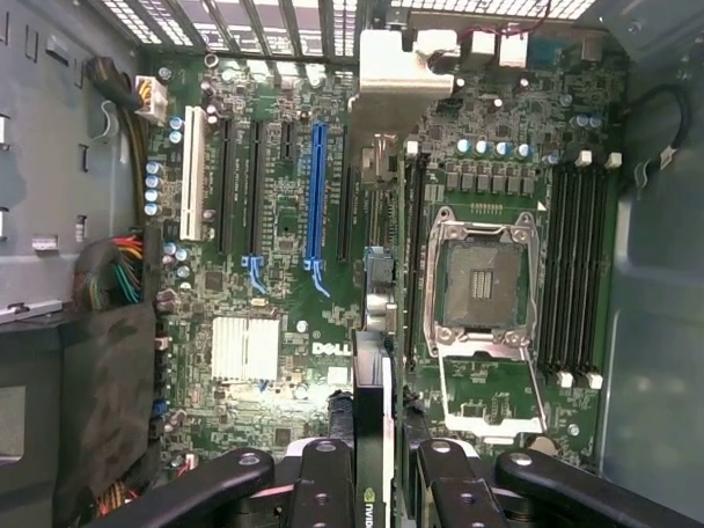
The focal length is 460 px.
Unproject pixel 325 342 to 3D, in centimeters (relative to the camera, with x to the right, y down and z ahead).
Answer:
(-1.8, 5.4, 31.2)

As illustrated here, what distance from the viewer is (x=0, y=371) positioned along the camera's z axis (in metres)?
0.176

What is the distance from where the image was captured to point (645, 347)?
27.7 centimetres

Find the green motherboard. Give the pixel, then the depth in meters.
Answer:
[271,218], 0.308 meters

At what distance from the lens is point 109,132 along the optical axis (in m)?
0.259

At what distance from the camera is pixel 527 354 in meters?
0.301

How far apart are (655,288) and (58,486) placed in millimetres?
334

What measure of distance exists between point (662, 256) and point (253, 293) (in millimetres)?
257

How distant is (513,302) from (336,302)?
12.1 centimetres

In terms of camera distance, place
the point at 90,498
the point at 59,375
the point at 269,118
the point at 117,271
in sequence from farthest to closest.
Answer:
the point at 269,118
the point at 117,271
the point at 90,498
the point at 59,375

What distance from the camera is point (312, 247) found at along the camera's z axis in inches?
11.89

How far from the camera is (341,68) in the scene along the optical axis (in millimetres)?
306

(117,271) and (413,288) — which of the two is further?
(413,288)

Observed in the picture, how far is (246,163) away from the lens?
307 millimetres

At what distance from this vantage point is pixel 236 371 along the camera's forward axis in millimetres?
307

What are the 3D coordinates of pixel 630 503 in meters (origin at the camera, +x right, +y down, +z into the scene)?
(0.051, 0.044, 0.082)

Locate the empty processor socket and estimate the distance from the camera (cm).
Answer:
[479, 284], 31.1 cm

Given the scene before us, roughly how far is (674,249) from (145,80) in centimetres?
33.0

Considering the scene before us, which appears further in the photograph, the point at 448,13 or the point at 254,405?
the point at 254,405
